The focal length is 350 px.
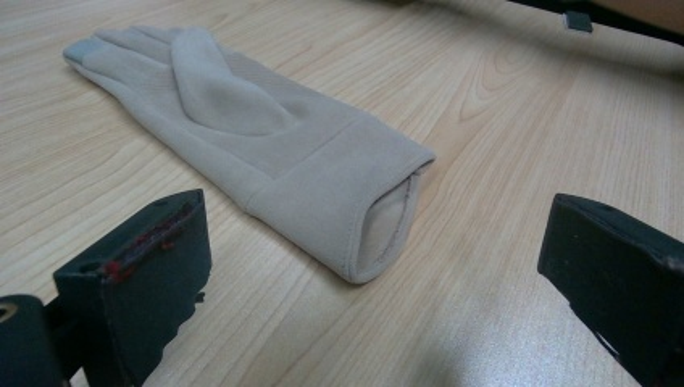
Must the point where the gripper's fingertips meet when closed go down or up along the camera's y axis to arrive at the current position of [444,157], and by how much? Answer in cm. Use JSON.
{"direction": "up", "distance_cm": 2.7}

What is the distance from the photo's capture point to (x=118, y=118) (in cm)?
19.4

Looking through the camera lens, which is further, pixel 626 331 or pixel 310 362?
pixel 310 362

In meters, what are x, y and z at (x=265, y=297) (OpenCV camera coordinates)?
(-0.028, 0.038, 0.127)

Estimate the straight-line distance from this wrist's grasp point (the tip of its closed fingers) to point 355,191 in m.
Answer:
0.049

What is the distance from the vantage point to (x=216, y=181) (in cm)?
16.5

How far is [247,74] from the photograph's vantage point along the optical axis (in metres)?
0.223

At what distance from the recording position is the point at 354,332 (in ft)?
0.395

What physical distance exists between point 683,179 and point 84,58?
352mm

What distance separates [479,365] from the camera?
0.378 feet

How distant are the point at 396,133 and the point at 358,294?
0.096 meters

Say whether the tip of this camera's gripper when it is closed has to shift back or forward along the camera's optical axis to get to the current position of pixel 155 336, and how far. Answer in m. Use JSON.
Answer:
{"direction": "back", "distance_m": 0.047}

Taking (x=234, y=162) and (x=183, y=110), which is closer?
(x=234, y=162)

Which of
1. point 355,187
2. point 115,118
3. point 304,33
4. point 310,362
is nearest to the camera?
point 310,362

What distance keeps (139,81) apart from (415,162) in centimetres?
17.3

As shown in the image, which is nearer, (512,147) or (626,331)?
(626,331)

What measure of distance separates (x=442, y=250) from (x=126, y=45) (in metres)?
0.243

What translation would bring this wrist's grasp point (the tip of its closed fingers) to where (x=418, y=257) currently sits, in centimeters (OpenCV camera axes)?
(2.2, 1.8, 3.0)

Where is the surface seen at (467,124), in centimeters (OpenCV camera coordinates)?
(7.4, -4.1, 20.8)

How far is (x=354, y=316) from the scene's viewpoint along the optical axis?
124mm

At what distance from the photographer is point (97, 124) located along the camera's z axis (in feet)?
0.620

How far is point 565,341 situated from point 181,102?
8.56 inches

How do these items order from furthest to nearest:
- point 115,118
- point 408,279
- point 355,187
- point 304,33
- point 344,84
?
point 304,33, point 344,84, point 115,118, point 355,187, point 408,279

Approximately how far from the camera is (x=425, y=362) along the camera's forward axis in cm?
11.5

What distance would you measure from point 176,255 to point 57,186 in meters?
0.129

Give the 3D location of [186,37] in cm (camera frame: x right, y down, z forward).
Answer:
(-10.2, -10.2, 22.8)

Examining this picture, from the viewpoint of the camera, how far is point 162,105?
7.99 inches
